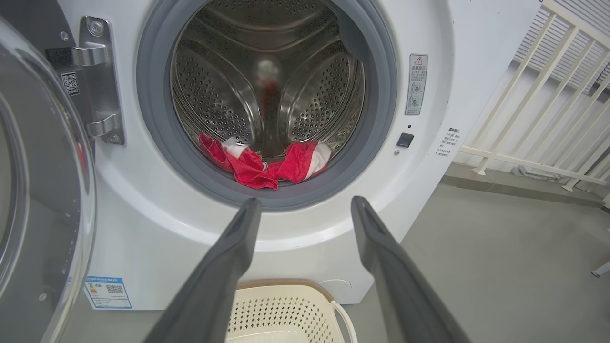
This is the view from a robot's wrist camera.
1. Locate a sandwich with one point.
no sandwich in this image
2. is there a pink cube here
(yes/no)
no
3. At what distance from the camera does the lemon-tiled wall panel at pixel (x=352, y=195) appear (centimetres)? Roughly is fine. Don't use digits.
not found
4. What distance separates the steel drum at pixel (x=305, y=72) from the camera (centimetres)? Roughly is fine. Don't use digits.
sixty-two centimetres
